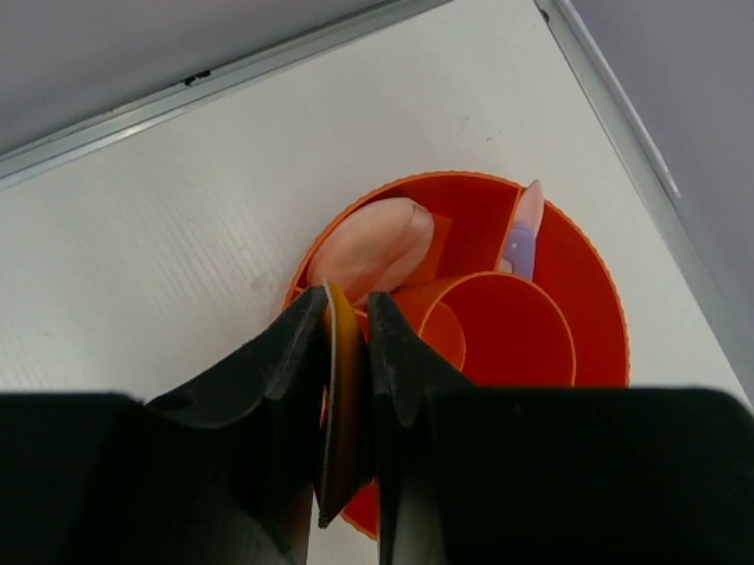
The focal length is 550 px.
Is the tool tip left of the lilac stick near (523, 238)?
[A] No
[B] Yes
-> B
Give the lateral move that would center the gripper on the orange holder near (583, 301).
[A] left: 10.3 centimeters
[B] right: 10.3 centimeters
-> B
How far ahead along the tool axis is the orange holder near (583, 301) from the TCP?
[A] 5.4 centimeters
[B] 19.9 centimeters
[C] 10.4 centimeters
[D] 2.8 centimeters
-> A
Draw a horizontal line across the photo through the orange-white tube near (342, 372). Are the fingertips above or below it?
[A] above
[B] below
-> A
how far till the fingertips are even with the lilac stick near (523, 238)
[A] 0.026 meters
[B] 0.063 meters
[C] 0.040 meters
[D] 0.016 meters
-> B
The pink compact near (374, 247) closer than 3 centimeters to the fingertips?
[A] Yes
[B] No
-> B
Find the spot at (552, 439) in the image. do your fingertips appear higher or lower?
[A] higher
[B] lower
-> A
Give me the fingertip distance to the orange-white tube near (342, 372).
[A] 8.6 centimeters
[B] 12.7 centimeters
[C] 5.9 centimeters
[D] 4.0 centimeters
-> D
